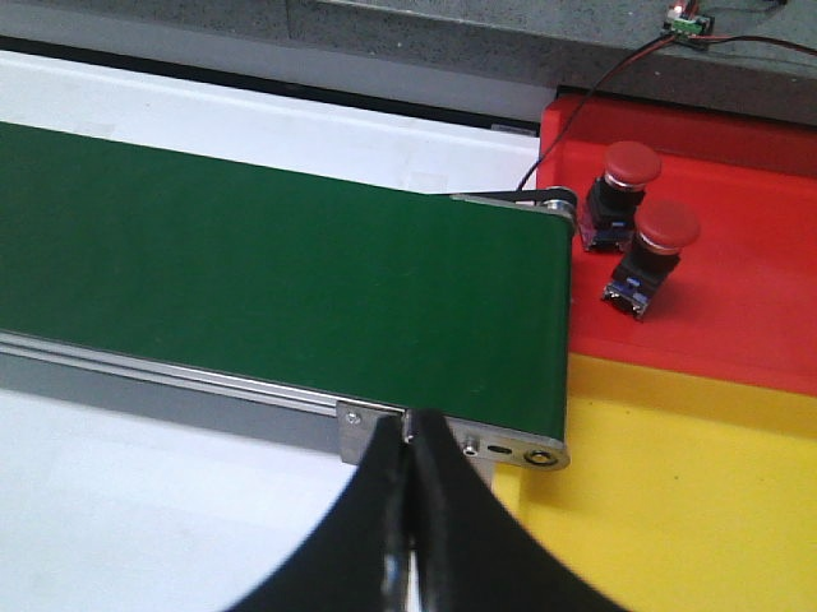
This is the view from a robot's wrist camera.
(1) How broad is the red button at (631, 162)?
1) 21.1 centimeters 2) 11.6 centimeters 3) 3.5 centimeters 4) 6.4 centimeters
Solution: 3) 3.5 centimeters
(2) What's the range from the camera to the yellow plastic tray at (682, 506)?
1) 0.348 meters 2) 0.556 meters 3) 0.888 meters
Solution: 1) 0.348 meters
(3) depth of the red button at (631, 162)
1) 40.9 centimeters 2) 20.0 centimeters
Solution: 1) 40.9 centimeters
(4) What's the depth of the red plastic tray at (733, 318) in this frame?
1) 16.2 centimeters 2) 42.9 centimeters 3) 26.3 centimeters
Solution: 2) 42.9 centimeters
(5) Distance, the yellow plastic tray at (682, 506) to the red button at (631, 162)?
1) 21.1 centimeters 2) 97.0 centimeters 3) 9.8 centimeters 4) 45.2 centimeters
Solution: 1) 21.1 centimeters
